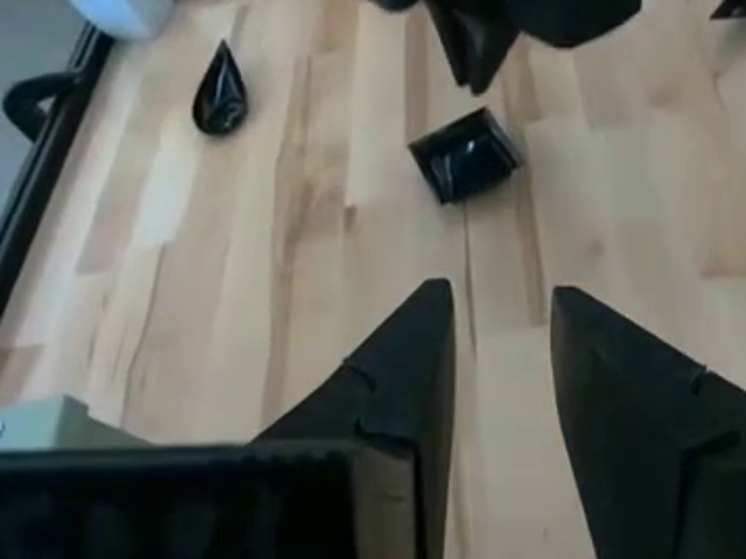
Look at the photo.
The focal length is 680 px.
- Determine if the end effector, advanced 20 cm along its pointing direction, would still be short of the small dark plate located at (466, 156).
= Yes.
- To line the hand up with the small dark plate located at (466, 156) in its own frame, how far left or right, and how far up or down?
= Right: 0.2 cm; down: 7.5 cm.
